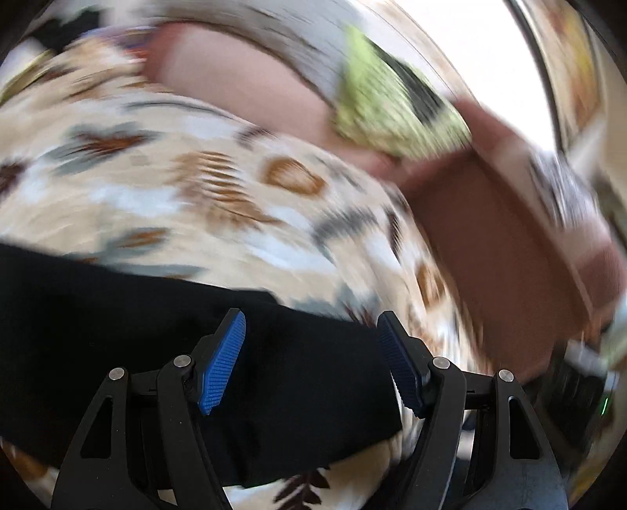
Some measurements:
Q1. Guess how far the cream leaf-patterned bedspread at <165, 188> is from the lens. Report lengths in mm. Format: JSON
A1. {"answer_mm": 221}

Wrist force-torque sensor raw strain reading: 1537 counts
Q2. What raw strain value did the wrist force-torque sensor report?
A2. 1537 counts

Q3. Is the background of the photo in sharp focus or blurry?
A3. The background is blurry.

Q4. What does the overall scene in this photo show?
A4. A robot gripper with two fingers reaches over a piece of black fabric lying on a cream cover printed with leaves. Behind it is pinkish-brown upholstered furniture with a green and dark cushion. It looks like a living space in a home.

